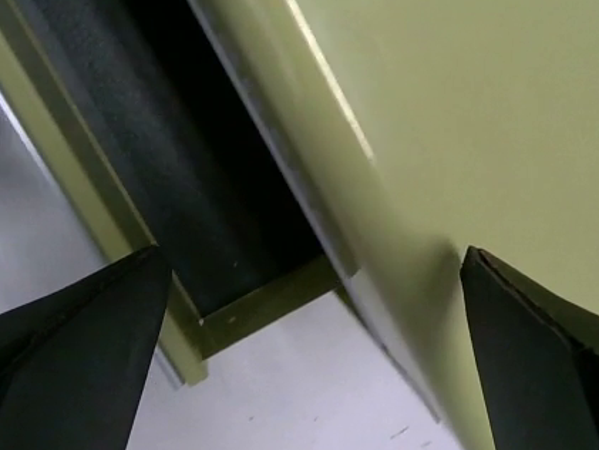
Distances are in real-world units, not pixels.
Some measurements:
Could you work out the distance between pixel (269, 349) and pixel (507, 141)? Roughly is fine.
26 cm.

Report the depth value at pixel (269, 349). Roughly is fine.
37 cm.

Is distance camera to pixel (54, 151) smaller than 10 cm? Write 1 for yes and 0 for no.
0

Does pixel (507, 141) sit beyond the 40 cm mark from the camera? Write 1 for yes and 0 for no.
0

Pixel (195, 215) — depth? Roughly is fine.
34 cm.

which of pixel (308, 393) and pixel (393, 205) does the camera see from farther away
Pixel (308, 393).

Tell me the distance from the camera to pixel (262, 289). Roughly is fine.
35 cm.

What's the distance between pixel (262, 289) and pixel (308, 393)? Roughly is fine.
9 cm.

